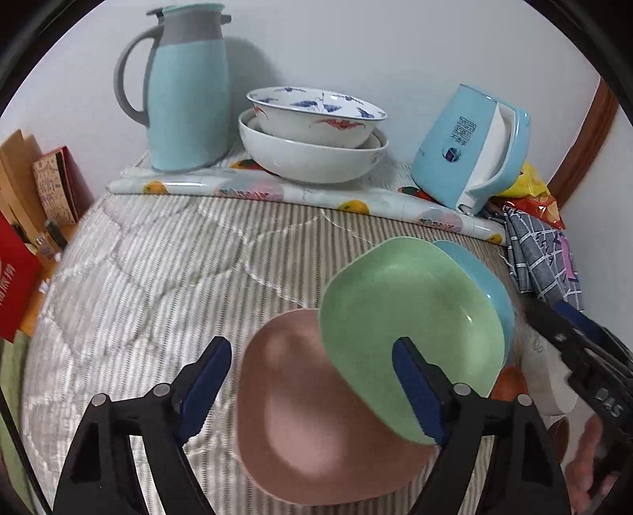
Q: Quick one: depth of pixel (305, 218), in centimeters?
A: 26.9 centimeters
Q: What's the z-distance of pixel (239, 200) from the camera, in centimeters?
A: 26.6 centimeters
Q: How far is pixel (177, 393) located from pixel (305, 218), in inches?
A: 9.1 inches
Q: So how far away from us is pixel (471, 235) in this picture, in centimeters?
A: 30.3 centimeters
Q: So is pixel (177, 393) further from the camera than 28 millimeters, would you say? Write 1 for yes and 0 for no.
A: 1
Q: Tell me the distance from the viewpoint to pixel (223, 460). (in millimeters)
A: 129 millimeters
